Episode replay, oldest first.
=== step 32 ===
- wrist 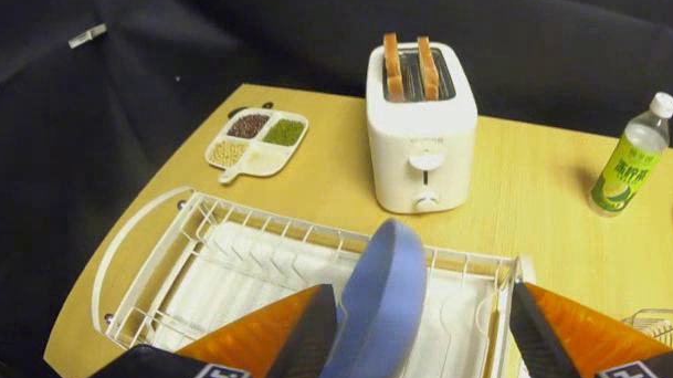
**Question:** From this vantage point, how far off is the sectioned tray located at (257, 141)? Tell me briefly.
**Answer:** 58.2 centimetres, roughly.

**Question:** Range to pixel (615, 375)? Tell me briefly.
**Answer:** Estimated at 5.9 centimetres.

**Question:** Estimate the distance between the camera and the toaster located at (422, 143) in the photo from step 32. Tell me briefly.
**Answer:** I'd estimate 35.1 centimetres.

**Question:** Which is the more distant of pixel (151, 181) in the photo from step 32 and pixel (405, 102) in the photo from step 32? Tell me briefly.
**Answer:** That's pixel (151, 181) in the photo from step 32.

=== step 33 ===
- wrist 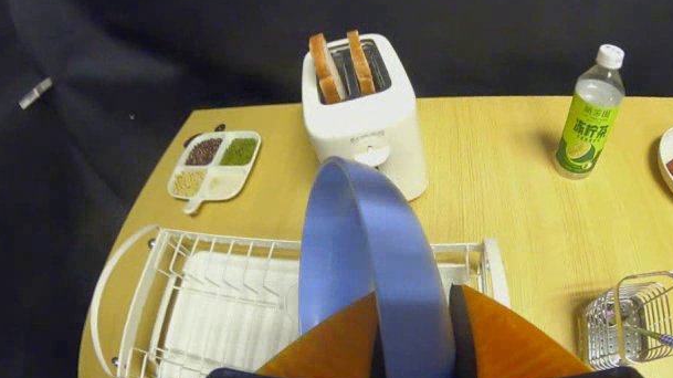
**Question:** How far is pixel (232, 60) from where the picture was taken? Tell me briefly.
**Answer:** 65.1 centimetres, roughly.

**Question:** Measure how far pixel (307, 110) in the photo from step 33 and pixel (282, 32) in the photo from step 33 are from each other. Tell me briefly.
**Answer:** Estimated: 30.9 centimetres.

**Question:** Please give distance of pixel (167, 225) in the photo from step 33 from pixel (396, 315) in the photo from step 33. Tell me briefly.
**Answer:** Around 51.7 centimetres, point to point.

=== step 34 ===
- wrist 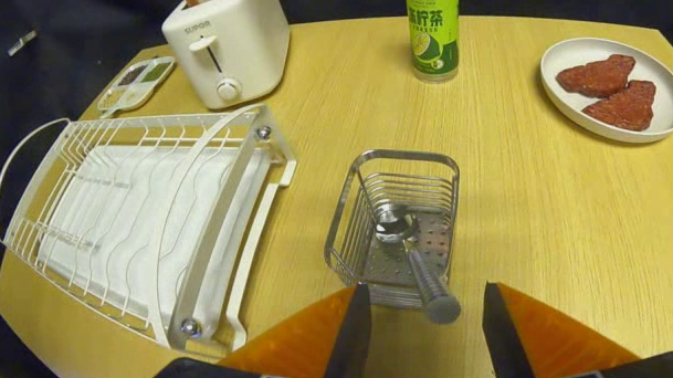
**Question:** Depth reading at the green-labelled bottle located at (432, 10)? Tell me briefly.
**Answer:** That's 33.1 centimetres.

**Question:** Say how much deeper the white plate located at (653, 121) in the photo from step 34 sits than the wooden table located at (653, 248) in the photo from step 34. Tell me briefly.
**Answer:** Looks like 7.0 centimetres.

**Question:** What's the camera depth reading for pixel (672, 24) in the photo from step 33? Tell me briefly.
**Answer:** About 41.7 centimetres from the camera.

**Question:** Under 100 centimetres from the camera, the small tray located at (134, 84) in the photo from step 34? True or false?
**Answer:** true

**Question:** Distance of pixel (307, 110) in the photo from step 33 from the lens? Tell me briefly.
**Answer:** It's about 37.8 centimetres away.

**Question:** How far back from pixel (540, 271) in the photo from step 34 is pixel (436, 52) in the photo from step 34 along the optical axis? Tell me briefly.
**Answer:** Close to 13.7 centimetres.

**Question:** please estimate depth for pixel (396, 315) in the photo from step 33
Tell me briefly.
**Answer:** It's about 10.0 centimetres away.

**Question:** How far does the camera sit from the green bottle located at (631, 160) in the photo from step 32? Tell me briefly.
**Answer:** It's roughly 32.3 centimetres from the lens.

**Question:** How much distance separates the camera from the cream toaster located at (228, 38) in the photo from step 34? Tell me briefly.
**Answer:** It's about 38.8 centimetres away.

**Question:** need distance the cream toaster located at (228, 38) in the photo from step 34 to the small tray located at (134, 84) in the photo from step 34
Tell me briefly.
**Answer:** About 34.5 centimetres.

